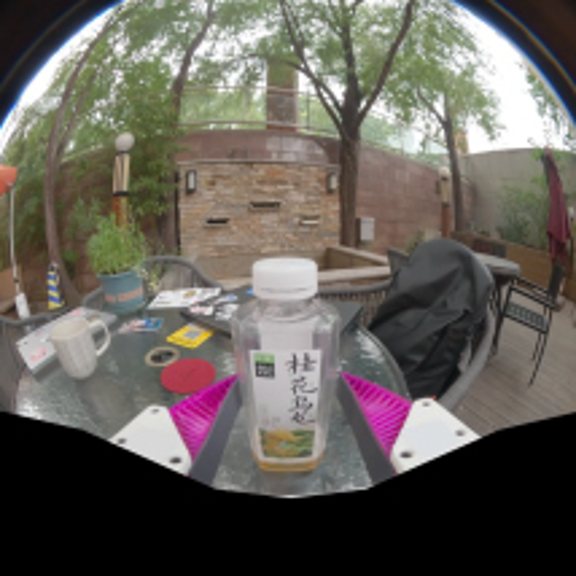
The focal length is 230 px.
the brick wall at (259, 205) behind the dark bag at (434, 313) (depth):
273 cm.
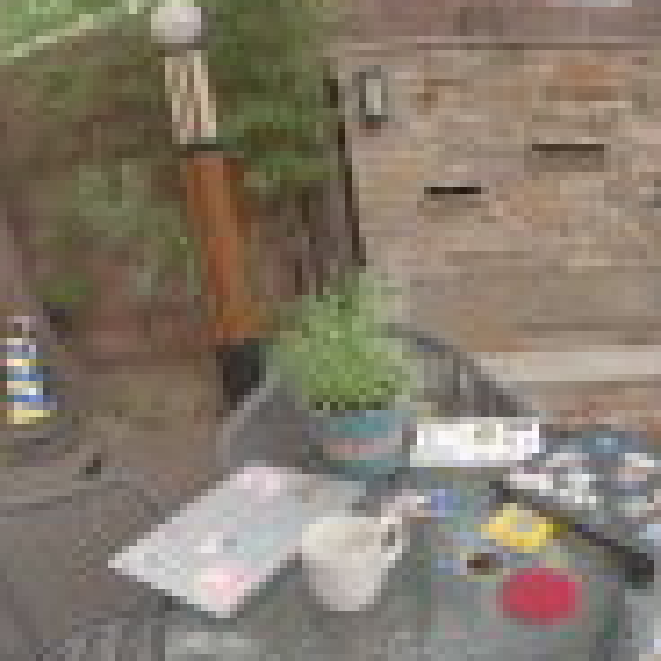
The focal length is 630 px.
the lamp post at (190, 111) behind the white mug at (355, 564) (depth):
203 cm.
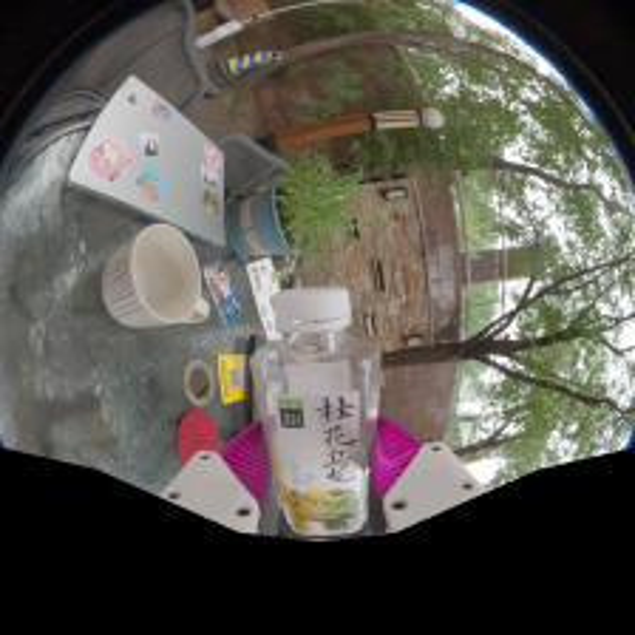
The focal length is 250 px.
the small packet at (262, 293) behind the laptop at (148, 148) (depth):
37 cm.
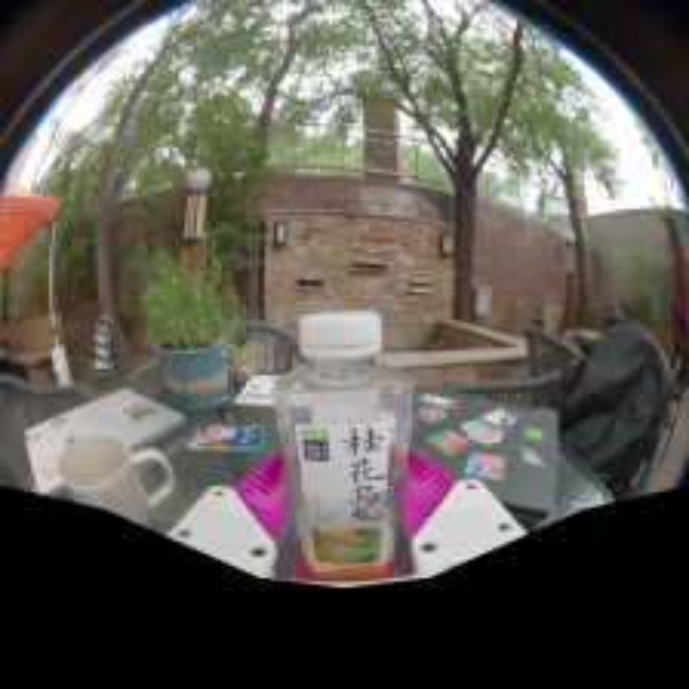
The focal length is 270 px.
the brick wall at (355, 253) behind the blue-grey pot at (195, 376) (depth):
263 cm.
